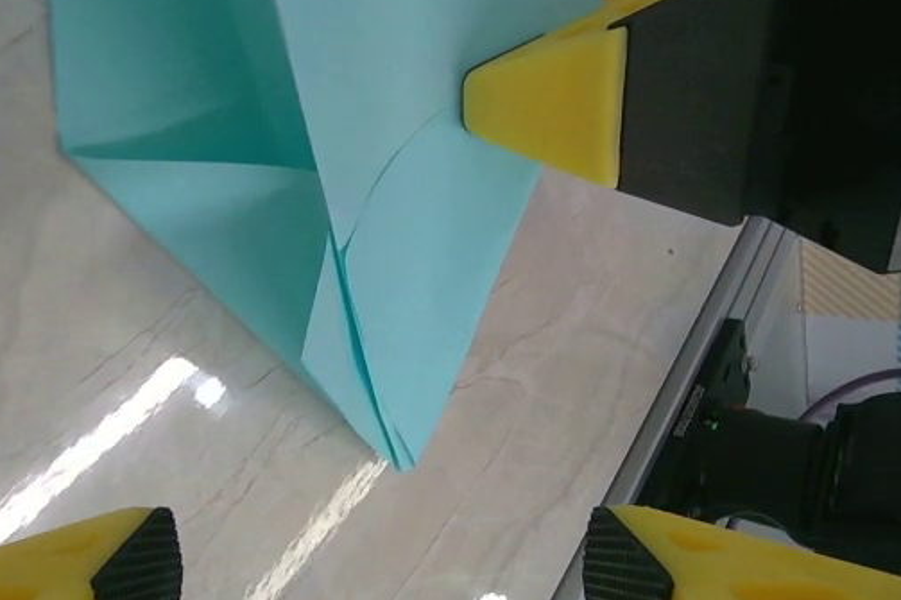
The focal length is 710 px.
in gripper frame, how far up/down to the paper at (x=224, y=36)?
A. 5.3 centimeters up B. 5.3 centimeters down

A. 5.3 centimeters up

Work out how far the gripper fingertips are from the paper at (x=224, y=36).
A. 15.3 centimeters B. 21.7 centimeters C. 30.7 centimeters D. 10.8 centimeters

D. 10.8 centimeters

